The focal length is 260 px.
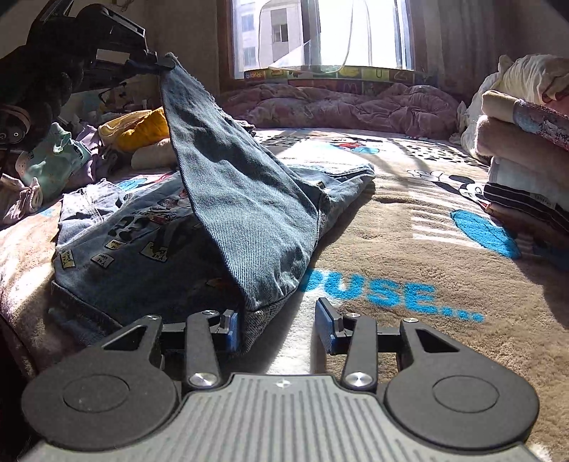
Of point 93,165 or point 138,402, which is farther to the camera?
point 93,165

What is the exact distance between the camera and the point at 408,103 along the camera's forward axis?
49.39 inches

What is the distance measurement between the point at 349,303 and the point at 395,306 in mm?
33

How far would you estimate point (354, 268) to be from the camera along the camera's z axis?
203 millimetres

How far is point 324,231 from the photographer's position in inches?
9.05

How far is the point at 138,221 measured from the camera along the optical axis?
276 mm

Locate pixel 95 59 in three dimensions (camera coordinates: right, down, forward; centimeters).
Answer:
(-20.0, -19.5, 18.0)

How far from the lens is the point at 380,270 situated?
0.653 ft

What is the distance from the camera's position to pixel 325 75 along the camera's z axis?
1.54 meters

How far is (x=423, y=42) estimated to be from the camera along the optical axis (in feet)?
3.92

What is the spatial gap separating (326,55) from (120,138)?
155.4 centimetres

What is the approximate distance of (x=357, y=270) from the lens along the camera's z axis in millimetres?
201

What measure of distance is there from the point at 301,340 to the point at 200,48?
2393 mm

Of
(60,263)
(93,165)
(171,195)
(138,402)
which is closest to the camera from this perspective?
(138,402)

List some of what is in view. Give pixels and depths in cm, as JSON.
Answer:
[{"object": "tan plush cartoon-mouse blanket", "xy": [409, 249], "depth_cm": 22.5}, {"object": "blue denim jeans", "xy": [142, 242], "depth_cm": 23.7}]

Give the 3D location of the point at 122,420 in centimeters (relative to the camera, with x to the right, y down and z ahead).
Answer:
(-3.2, 3.7, 3.7)

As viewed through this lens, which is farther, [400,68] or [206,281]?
[400,68]

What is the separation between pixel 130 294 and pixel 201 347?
14.4 centimetres
